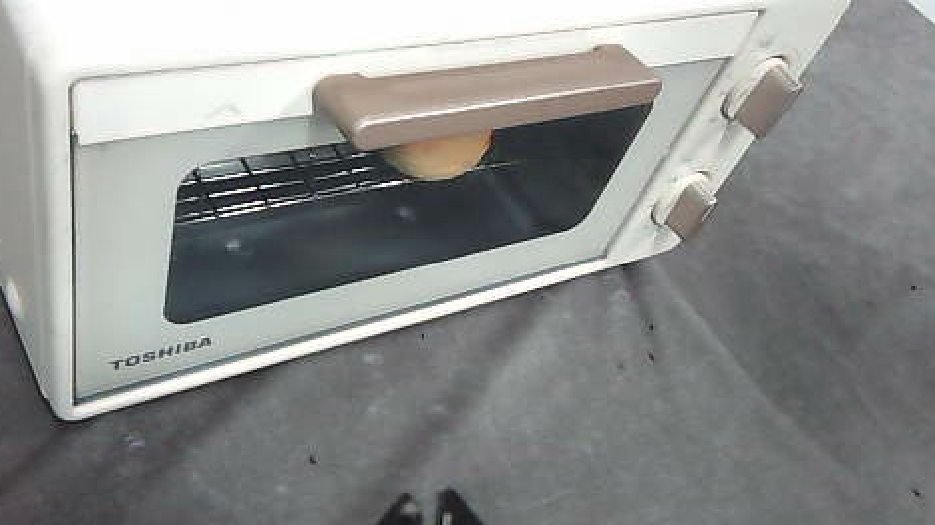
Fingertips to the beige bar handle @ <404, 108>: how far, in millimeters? 175
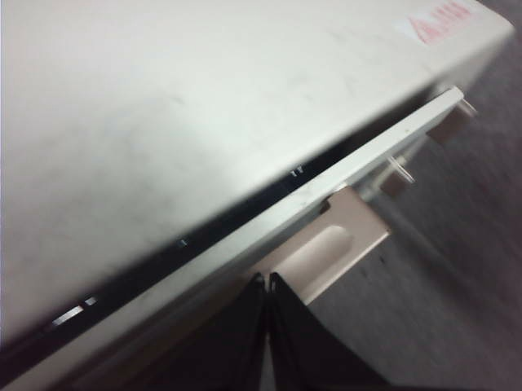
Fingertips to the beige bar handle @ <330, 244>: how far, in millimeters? 25
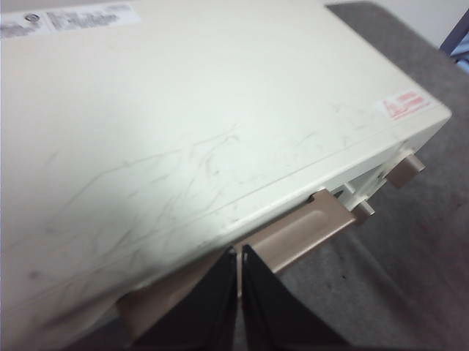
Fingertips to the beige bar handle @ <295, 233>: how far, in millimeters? 59
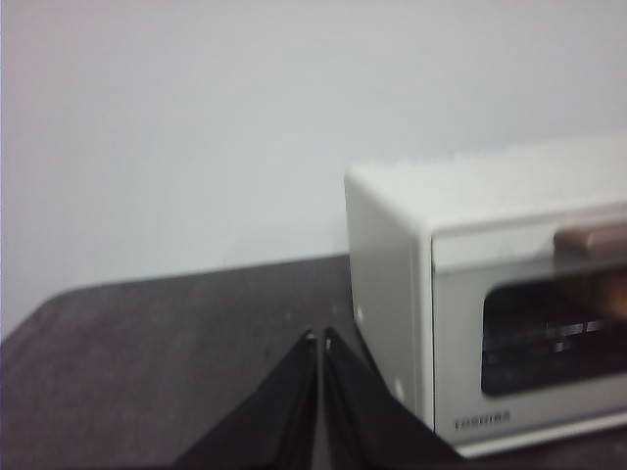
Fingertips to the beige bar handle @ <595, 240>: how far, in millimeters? 184
